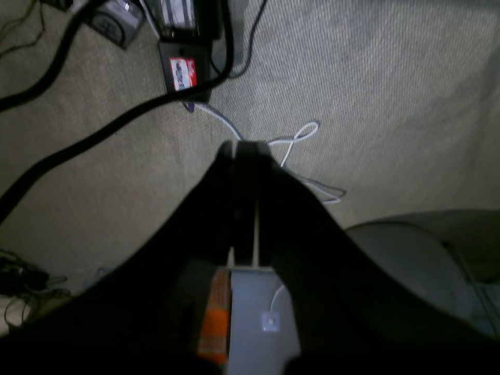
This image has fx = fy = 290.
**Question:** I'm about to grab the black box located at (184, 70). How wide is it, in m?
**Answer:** 0.097m

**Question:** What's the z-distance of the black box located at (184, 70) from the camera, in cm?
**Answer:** 58.4cm

